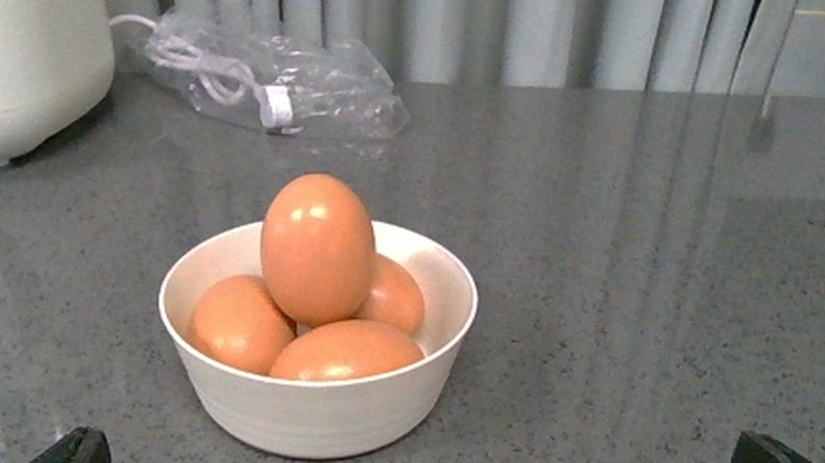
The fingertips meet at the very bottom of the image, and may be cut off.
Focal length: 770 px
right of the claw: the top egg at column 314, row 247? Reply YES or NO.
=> NO.
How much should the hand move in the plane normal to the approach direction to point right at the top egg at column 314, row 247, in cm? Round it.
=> Left: 2 cm, down: 5 cm.
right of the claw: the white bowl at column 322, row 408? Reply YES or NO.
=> NO.
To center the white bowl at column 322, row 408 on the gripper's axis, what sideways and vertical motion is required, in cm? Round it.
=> Left: 2 cm, down: 9 cm.
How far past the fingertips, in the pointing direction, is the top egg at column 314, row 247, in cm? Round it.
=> About 16 cm.
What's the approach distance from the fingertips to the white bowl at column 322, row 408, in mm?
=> About 116 mm.
